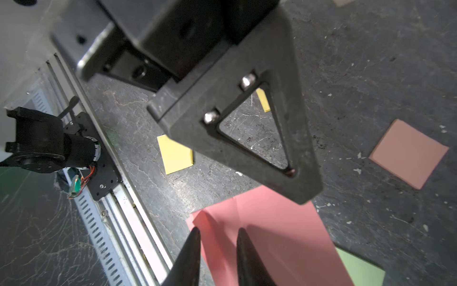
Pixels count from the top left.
Question: Picture-wise, does getting the pink page at [284, 227] to the thin green page at [365, 274] require moving it down or up?
Answer: Down

Question: Given that the pink page at [284, 227] won't move, must the thin green page at [365, 274] go left or right to reach it?
Answer: Left

Question: Moving the pink page at [284, 227] so it sits at the thin green page at [365, 274]: farther from the camera, or closer to the camera?
Answer: Farther

